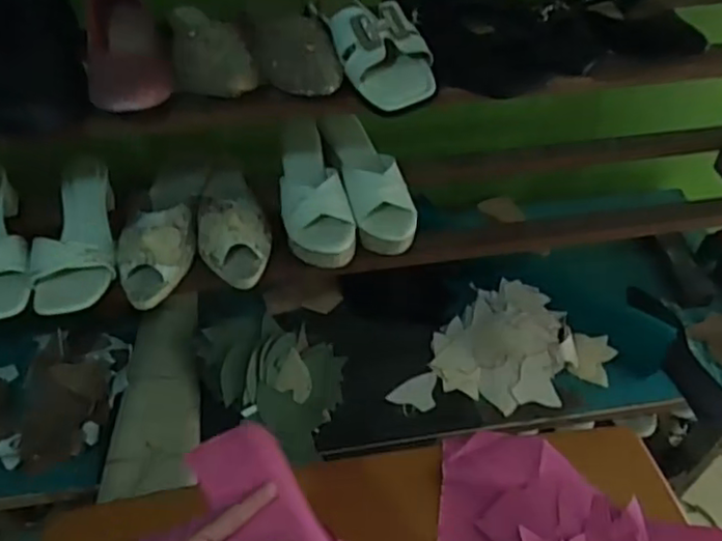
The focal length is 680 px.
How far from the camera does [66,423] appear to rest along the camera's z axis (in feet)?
3.018

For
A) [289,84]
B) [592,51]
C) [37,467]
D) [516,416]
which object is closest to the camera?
[289,84]

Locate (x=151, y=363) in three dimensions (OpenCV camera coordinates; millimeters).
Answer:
(-297, 132, 957)

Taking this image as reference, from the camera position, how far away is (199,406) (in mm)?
951

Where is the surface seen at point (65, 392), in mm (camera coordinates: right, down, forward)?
(-407, 168, 927)

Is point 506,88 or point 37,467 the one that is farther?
point 37,467

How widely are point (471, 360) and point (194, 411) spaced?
41.7 centimetres

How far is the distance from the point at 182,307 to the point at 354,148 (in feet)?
1.239

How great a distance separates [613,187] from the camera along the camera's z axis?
4.184ft

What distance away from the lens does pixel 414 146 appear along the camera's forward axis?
1.226 m

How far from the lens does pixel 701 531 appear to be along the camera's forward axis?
2.527 ft

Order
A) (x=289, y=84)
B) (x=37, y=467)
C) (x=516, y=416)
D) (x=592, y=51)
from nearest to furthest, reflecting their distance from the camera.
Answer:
(x=289, y=84) → (x=592, y=51) → (x=37, y=467) → (x=516, y=416)

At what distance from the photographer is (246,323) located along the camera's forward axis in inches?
39.17

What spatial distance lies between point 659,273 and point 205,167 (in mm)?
773

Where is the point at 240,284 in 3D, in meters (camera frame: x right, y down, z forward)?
(-0.145, 0.017, 0.810)

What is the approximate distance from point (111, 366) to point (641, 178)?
983 mm

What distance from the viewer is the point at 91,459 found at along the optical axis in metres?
0.933

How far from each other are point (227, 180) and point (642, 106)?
29.37 inches

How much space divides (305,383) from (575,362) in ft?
1.346

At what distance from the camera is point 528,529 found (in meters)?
0.753

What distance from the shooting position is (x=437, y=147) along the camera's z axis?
123.1 cm

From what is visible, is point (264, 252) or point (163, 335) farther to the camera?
point (163, 335)

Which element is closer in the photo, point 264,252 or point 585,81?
point 585,81
